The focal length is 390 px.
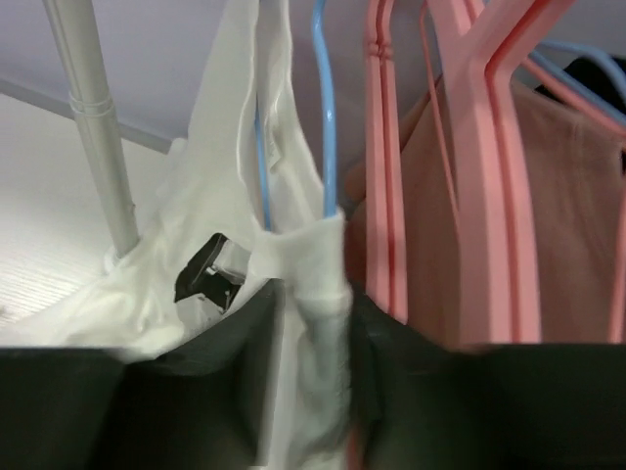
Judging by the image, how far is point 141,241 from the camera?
1.297ft

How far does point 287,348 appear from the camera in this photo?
0.473 ft

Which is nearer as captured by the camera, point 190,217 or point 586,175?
point 586,175

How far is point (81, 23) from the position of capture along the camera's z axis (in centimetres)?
17.8

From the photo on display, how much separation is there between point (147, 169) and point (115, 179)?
0.787ft

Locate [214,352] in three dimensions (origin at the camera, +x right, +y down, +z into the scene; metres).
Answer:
(-0.019, 0.024, 0.078)

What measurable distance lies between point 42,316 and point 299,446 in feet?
1.224

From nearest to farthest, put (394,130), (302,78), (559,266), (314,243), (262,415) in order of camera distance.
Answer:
(262,415) → (314,243) → (559,266) → (394,130) → (302,78)

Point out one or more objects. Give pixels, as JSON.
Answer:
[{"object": "hanger", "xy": [325, 108]}]

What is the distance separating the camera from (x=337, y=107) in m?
0.429

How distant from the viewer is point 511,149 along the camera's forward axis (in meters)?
0.127

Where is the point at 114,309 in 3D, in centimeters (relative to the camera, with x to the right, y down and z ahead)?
(-20.1, 7.9, 39.6)

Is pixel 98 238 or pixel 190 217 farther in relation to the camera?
pixel 98 238

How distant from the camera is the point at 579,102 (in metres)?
0.177

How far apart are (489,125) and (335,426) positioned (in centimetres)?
11.5

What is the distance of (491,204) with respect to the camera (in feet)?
0.379

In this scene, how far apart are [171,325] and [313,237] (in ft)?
1.087

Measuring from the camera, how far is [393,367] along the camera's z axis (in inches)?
2.56
